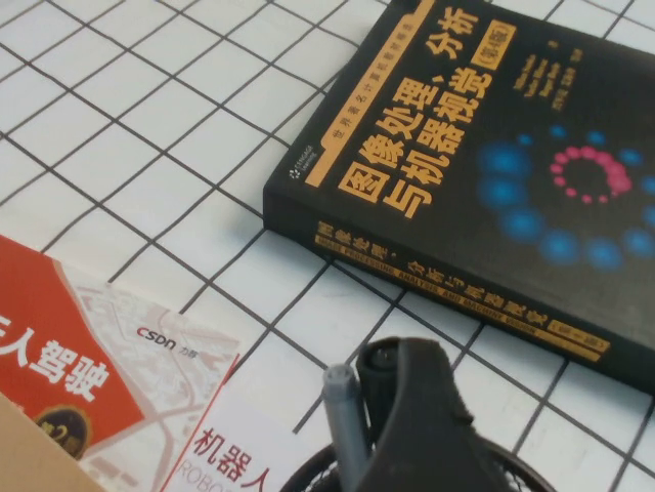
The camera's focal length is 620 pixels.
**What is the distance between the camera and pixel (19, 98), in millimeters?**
346

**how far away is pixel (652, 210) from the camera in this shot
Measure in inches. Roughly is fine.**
11

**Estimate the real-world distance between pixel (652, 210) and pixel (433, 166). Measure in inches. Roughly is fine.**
4

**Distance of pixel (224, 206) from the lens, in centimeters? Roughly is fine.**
31

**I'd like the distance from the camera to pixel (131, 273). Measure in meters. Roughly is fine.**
0.28

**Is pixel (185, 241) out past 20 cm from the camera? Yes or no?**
Yes

